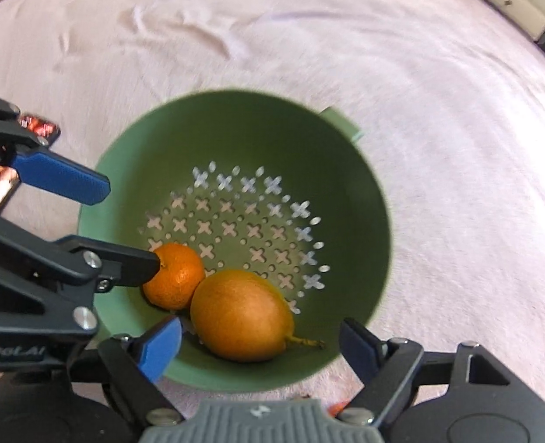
Q: distance between the surface at x=60, y=31 and the surface at x=370, y=280?
A) 8.1 centimeters B) 29.5 centimeters C) 56.3 centimeters D) 15.5 centimeters
C

Q: distance between the surface at x=370, y=55 and the surface at x=303, y=80?
A) 8.6 centimeters B) 15.9 centimeters
B

Q: distance between the surface at x=470, y=51 and the surface at x=285, y=25?
A) 47.1 centimeters B) 25.3 centimeters
A

distance camera the surface at x=370, y=280
A) 12.2 centimeters B) 20.4 centimeters C) 34.1 centimeters D) 57.0 centimeters
B

Say the depth of the surface at x=285, y=25.
A) 45.3 centimeters B) 25.9 centimeters C) 14.9 centimeters
A

depth from camera for the surface at x=246, y=0
A) 48.1 centimeters B) 105.7 centimeters
A

How far away does the surface at x=370, y=55 sit from the point where this was shot?
A) 25.8 centimeters B) 45.6 centimeters
B

